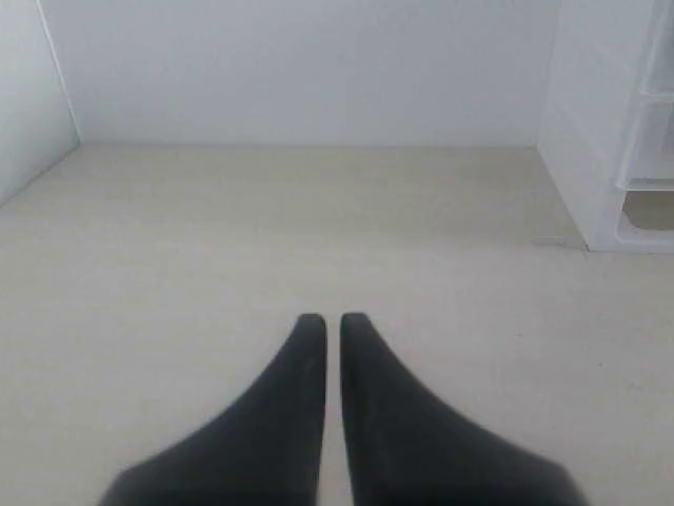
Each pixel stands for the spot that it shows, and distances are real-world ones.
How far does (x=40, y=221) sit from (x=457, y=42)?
1.597ft

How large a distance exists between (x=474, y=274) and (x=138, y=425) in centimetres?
27.0

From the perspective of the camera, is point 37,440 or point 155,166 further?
point 155,166

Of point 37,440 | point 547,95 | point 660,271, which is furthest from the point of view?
point 547,95

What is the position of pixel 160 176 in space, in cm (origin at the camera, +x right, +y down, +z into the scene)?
(-20.2, -6.1, 60.2)

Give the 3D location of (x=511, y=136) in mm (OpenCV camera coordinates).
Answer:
(219, -115, 646)

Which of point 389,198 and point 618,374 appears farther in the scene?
point 389,198

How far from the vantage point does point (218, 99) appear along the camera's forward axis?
0.67 meters

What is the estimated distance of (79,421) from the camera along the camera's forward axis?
31.4 centimetres

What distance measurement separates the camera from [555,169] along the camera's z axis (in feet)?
1.82

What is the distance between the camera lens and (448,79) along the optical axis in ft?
2.04

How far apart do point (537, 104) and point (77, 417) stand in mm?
564

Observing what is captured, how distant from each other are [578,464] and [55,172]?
614 mm

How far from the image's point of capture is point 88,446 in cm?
29.9

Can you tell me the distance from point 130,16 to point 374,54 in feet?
0.97

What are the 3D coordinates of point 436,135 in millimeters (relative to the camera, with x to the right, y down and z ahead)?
(129, -120, 659)

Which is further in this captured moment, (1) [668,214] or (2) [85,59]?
(2) [85,59]

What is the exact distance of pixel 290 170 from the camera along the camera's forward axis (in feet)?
1.98

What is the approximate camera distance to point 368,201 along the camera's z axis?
53.6 centimetres

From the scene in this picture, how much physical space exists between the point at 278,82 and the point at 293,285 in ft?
1.07

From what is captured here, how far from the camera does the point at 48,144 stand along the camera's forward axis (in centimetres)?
65.4

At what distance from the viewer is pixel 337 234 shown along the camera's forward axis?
483 mm

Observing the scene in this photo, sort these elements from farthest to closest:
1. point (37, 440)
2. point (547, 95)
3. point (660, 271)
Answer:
point (547, 95)
point (660, 271)
point (37, 440)
